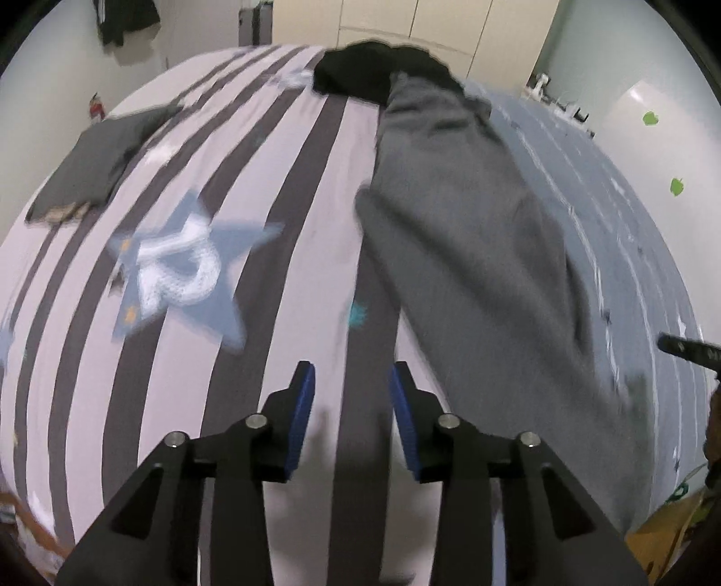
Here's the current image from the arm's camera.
Can you tell how far the point at [453, 107] is from the camera (cm)? Tell me briefly.
Around 40.5 cm.
Say whether the bedcover at [216, 189] is located less than 10 cm from the camera that shot this. True or false?
false
Is the camera more than 20 cm away from the point at [534, 309]? True or false?
true
i need the depth for the long grey fabric garment at [473, 253]
Use cm. Tell me briefly.
Roughly 26.8 cm.
how much deeper in the frame is the crumpled black garment at [361, 72] than the point at [198, 374]
Use cm. Tell me briefly.
Approximately 22.7 cm.
In the actual world, the crumpled black garment at [361, 72] is how far from the long grey fabric garment at [473, 253] (cm)? Tell me briefly.
I'd say 42.8 cm.
